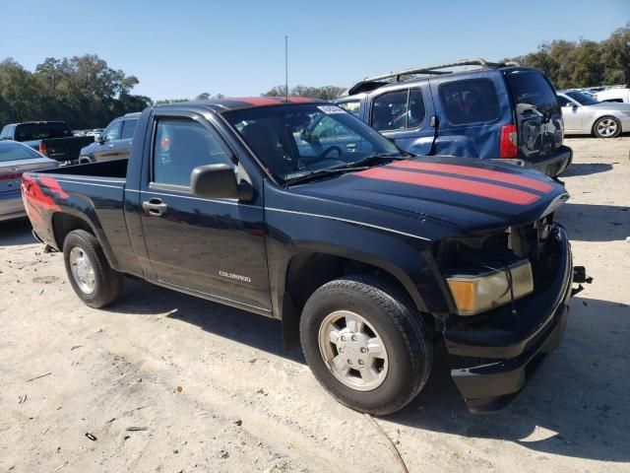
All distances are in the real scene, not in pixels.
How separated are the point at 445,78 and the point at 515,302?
178 inches

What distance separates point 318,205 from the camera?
295cm

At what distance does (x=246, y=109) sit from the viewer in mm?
3725

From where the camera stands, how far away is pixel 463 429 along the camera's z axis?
112 inches

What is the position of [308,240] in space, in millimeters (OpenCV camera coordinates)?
(-37, 25, 2969)

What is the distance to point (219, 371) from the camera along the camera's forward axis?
145 inches

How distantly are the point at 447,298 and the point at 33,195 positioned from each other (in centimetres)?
455

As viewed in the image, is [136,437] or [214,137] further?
[214,137]

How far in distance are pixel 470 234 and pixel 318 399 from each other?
1.46 meters

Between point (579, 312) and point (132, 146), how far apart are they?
3.83 meters

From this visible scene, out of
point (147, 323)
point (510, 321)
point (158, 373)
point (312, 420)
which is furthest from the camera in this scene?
point (147, 323)

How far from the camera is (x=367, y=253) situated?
273 cm

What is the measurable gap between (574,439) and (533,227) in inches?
45.2

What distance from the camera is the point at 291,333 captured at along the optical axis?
3334mm

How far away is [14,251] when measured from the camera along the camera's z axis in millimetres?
7621

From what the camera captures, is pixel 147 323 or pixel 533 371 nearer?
pixel 533 371

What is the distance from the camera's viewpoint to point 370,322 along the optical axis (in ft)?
9.20

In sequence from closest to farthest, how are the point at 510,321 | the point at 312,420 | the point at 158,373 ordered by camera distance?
the point at 510,321
the point at 312,420
the point at 158,373

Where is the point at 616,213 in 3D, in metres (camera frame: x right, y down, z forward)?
(4.24, -0.33, 7.26)

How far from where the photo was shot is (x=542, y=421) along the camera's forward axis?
287 cm

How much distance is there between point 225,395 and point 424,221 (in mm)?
1774

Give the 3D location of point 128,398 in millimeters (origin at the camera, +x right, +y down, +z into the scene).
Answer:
(-1240, 1077, 3434)
